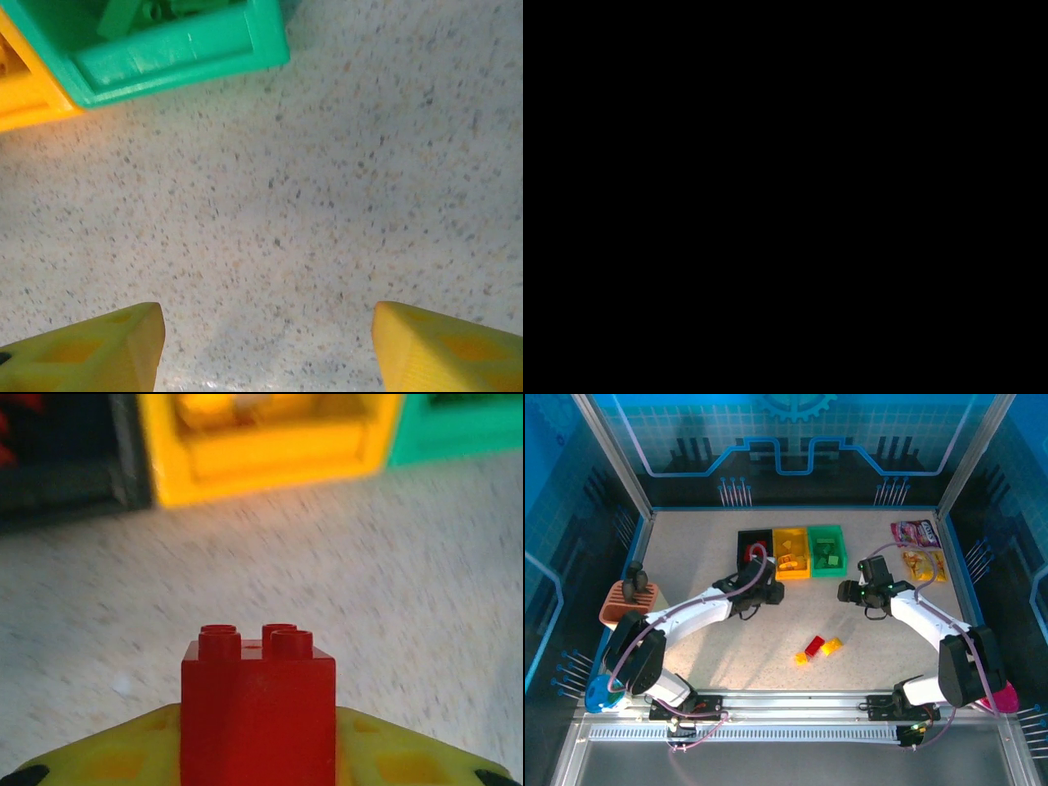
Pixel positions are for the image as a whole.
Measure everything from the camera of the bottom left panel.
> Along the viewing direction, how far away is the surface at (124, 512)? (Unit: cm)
Roughly 16.5 centimetres.
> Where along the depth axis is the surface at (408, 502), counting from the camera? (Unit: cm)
Roughly 24.5 centimetres.
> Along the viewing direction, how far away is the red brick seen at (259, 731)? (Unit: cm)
Roughly 7.4 centimetres.
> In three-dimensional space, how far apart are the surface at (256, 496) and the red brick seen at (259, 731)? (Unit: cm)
Roughly 16.4 centimetres.
